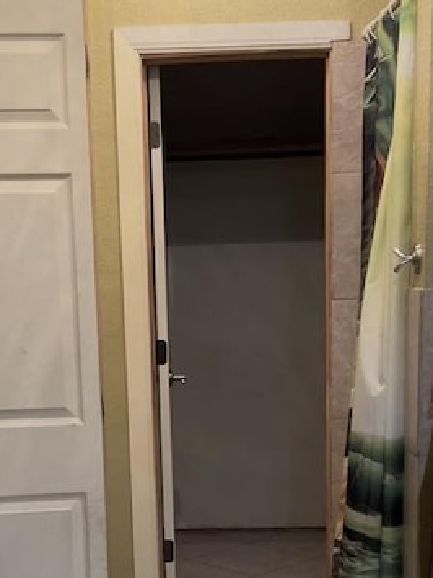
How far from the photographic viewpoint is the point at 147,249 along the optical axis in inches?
122

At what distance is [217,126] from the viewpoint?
4581mm

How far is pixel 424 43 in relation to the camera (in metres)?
2.28

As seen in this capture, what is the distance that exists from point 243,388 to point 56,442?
8.56 feet

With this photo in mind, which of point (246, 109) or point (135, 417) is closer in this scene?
point (135, 417)

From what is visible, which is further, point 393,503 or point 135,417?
point 135,417

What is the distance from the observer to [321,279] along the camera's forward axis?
4.70 meters

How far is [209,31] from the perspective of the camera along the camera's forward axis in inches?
120

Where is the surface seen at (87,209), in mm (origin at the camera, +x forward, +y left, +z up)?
(2208, 306, 182)

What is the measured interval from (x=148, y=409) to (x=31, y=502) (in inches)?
36.3

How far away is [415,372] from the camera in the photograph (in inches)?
88.1

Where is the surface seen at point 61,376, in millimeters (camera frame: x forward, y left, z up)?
(2188, 374, -211)

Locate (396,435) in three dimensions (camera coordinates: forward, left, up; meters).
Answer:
(2.33, -0.45, -0.37)

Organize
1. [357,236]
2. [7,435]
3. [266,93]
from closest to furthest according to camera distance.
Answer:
[7,435] → [357,236] → [266,93]

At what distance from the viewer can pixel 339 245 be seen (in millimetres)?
3051

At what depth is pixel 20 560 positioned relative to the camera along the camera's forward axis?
2.17 metres

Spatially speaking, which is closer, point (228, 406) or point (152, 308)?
point (152, 308)

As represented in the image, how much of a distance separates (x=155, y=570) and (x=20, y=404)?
1152 millimetres

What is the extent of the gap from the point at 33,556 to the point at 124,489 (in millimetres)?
901

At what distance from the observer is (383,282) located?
7.75 ft

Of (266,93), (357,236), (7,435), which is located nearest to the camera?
(7,435)

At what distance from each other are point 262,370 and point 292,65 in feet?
4.85

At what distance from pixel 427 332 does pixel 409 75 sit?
62cm
